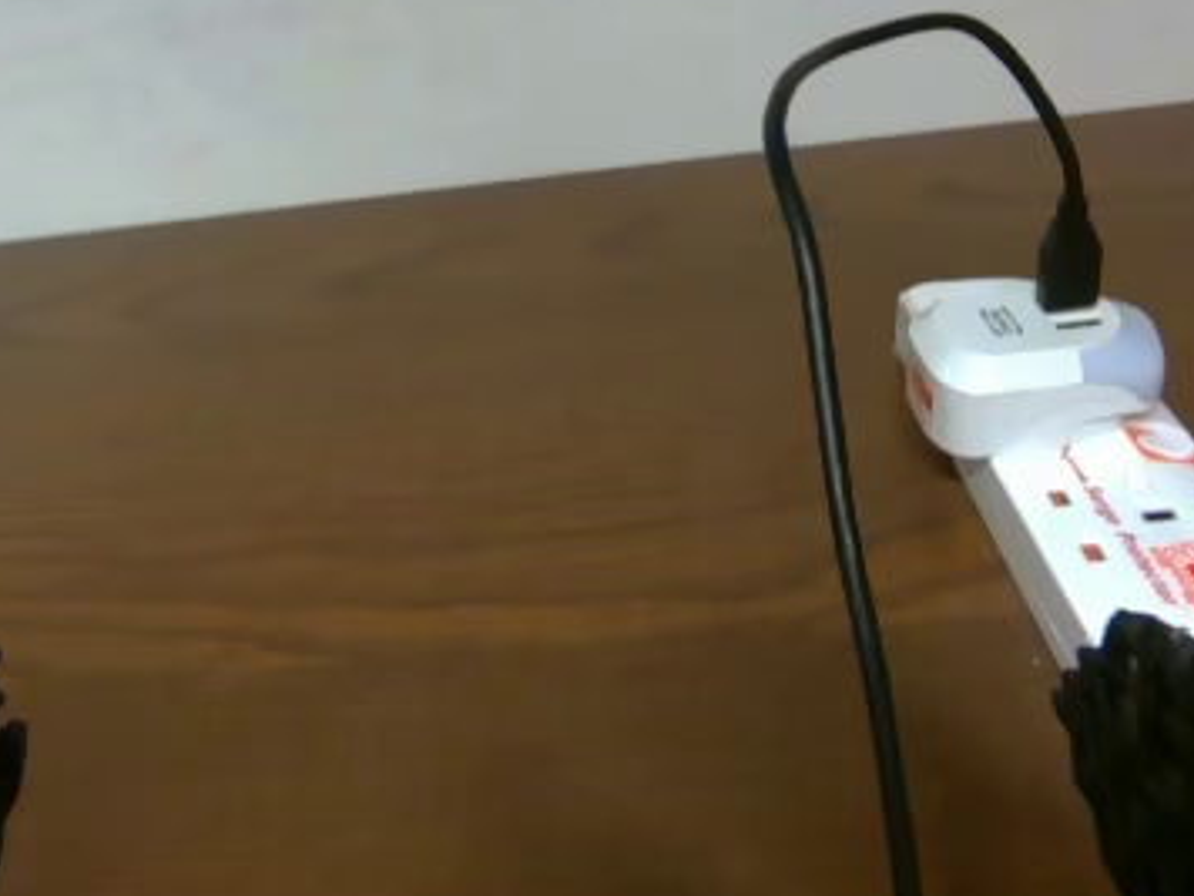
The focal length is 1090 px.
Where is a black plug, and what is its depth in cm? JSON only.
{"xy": [1068, 276], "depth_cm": 32.4}
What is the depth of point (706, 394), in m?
0.413
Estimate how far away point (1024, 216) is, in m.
0.489
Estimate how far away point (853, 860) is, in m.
0.249
